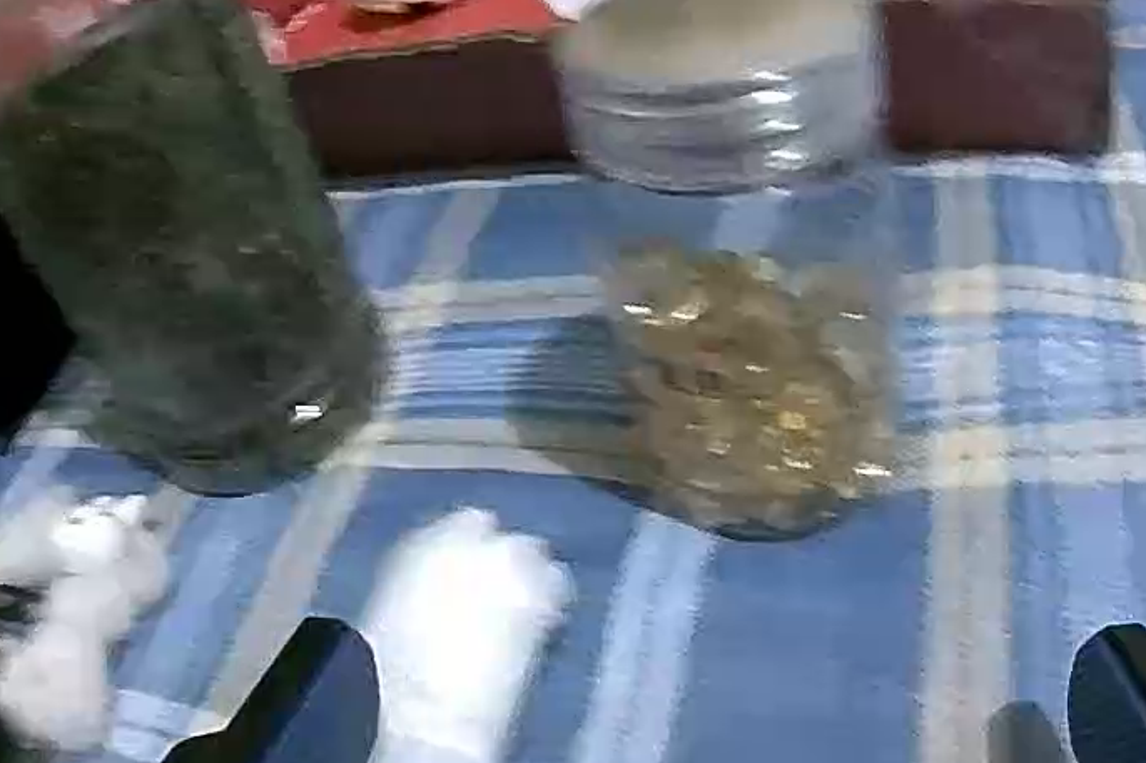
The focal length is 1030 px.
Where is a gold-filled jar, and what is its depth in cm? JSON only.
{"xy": [720, 90], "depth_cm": 11.3}
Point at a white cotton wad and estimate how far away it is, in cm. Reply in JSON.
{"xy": [460, 618], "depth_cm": 13.4}
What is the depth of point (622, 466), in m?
0.176
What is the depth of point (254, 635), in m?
0.159
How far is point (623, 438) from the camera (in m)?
0.181
